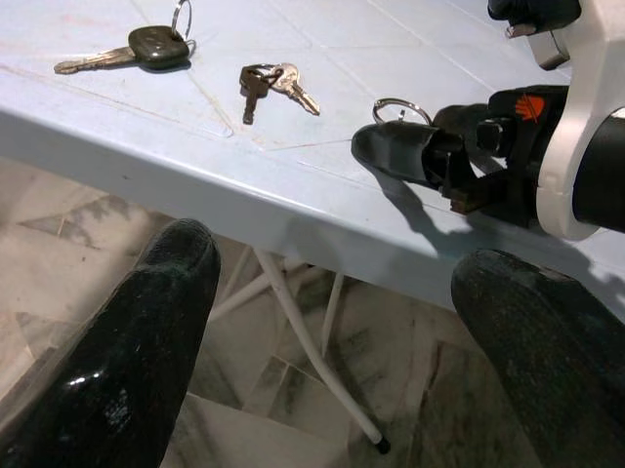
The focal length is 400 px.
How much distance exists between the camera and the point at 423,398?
0.91 m

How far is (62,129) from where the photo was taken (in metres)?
0.21

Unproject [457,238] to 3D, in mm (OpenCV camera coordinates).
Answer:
(77, 1, 213)

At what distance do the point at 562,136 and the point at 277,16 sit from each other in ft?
0.91

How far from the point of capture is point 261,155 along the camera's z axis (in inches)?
8.86

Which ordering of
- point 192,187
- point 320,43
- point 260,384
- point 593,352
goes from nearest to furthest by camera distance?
point 593,352
point 192,187
point 320,43
point 260,384

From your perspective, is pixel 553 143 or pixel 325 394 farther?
pixel 325 394

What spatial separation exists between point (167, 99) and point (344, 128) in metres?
0.11

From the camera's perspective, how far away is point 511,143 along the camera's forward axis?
0.547 ft

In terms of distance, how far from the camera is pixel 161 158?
0.687 ft

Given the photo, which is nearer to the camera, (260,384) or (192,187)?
(192,187)

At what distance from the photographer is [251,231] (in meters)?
0.22

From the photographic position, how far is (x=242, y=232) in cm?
22.6

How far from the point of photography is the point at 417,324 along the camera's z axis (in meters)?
1.01

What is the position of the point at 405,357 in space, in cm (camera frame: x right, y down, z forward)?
(21.9, 29.3, 95.4)

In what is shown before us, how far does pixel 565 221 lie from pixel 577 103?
0.04 m

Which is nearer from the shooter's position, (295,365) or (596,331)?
(596,331)

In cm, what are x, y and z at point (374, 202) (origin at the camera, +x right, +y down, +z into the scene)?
(3.3, -1.8, 21.8)

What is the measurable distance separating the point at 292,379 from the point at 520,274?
86.2 cm

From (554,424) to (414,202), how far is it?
0.17 metres

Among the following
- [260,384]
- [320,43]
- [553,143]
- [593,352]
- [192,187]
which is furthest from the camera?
[260,384]

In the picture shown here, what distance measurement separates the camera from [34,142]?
0.22 m

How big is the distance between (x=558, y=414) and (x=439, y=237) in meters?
0.15
